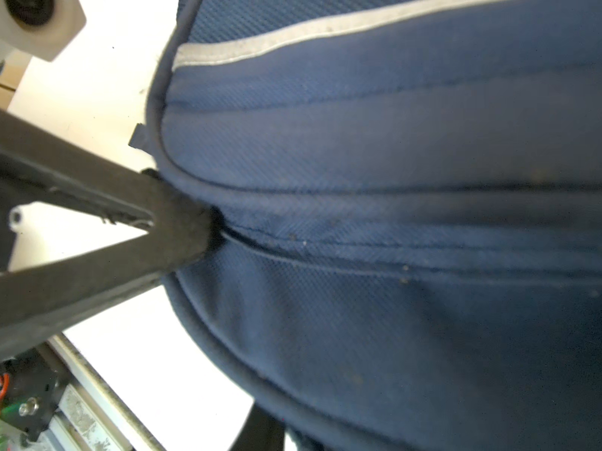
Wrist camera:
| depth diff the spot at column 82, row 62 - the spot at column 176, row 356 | 4.1 in |
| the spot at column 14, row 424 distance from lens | 9.6 in |
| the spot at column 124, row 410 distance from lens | 8.7 in |
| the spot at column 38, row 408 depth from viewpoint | 9.4 in |
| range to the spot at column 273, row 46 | 2.7 in |
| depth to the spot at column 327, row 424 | 2.5 in |
